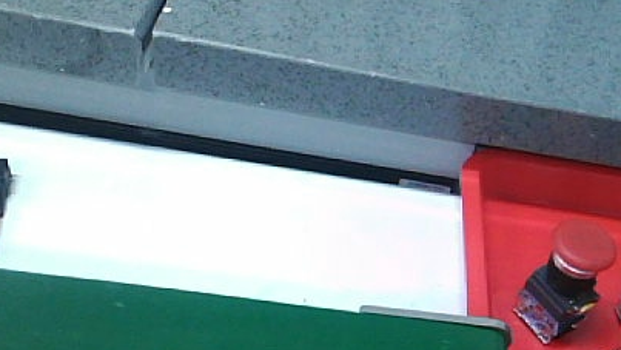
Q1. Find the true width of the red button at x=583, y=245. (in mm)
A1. 36 millimeters.

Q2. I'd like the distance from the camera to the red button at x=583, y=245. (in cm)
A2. 42.9 centimeters.

